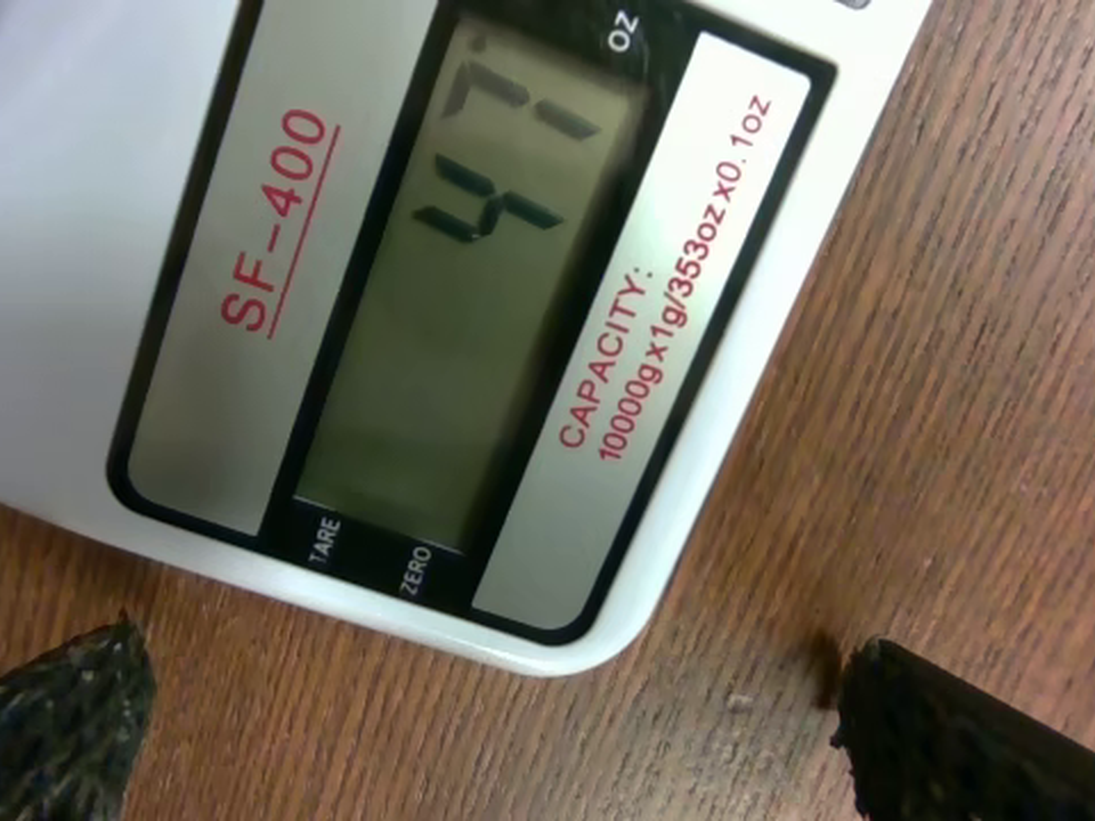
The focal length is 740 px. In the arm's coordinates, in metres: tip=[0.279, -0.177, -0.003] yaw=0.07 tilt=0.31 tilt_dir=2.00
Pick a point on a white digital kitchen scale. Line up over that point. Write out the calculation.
White digital kitchen scale: pixel (322, 320)
Going straight down, the gripper lands at: (508, 648)
Gap right in the picture ≈ -0.018 m
Gap up in the picture ≈ 0.045 m
Picture right, in the arm's axes = (cos(yaw), sin(yaw)) = (cos(0.07), sin(0.07)) = (0.998, 0.070)
Picture up, in the arm's axes = (-sin(yaw), cos(yaw)) = (-0.070, 0.998)
Move = gap right · picture right + gap up · picture up = -0.018 · (0.998, 0.070) + 0.045 · (-0.070, 0.998) = (-0.021, 0.044) m
New position = tip + move = (0.279, -0.177) + (-0.021, 0.044) = (0.258, -0.133) m
Distance to move = √((-0.021)² + 0.044²) = 0.049 m
Lined up to begin with (within 0.02 m)? 0.049 ≥ 0.02, so no
